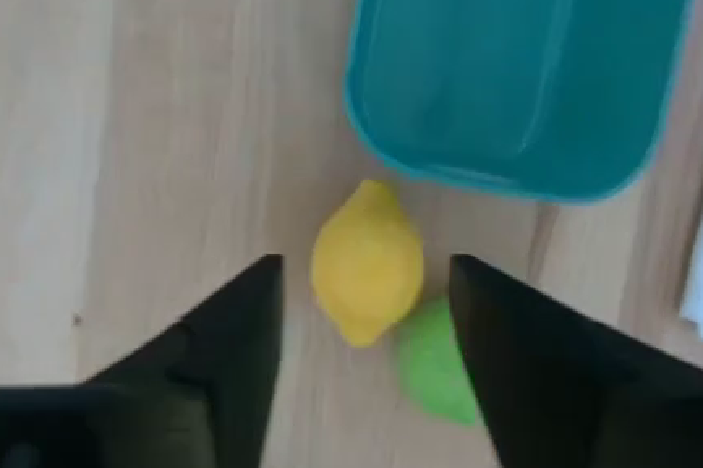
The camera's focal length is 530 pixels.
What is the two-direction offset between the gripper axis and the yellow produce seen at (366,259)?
The in-plane displacement from the gripper axis to the yellow produce seen at (366,259) amounts to 0.005 m to the right and 0.032 m down.
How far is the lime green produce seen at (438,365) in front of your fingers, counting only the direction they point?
Roughly 0.068 m ahead of the tips.
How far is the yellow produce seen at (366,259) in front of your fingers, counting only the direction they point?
Roughly 0.073 m ahead of the tips.
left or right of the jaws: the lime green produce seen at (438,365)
That's right.
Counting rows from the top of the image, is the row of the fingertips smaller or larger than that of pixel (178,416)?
The row number is smaller for the fingertips.
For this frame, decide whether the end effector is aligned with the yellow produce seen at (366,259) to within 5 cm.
yes
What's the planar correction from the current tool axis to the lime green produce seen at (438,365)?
Shift 0.033 m to the right and 0.074 m down.
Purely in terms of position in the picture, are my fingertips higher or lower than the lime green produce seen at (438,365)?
In the picture, the fingertips appear higher than the lime green produce seen at (438,365).
